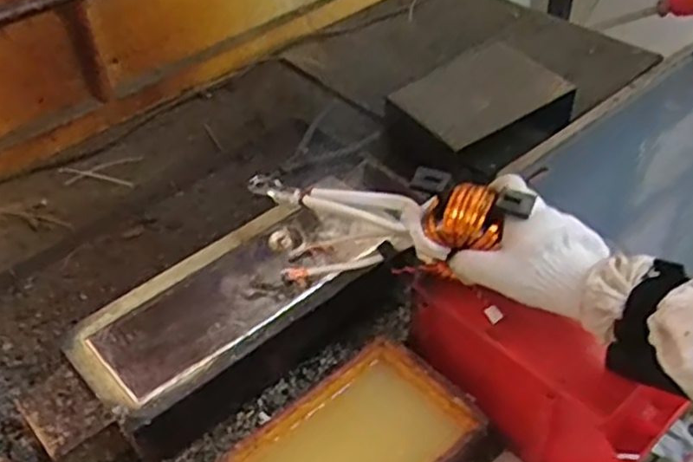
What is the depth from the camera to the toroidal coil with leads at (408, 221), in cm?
62.7
